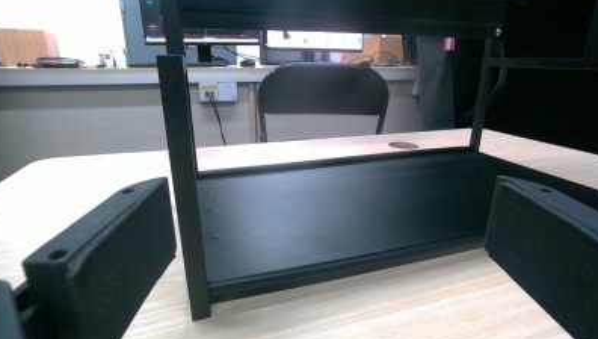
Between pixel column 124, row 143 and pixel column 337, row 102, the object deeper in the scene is pixel column 124, row 143.
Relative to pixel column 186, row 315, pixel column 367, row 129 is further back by 1632mm.
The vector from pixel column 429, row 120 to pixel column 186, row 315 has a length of 1681mm.
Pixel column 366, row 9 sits 318mm from the camera.
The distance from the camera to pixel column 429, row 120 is 1655mm.
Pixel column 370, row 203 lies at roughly 281mm from the camera.
